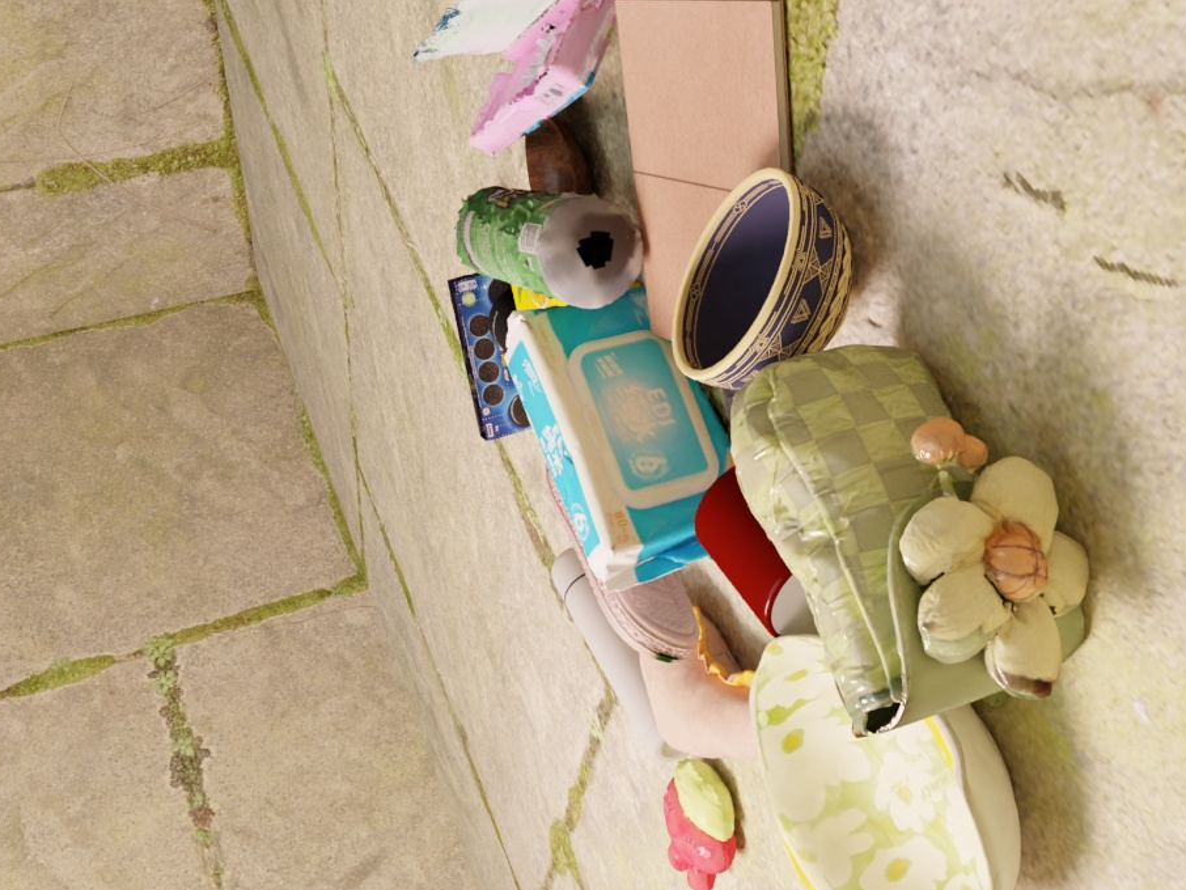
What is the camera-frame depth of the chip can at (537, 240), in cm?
84.2
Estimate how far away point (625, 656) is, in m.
1.03
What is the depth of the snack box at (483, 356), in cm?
108.3
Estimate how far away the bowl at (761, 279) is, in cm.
61.5
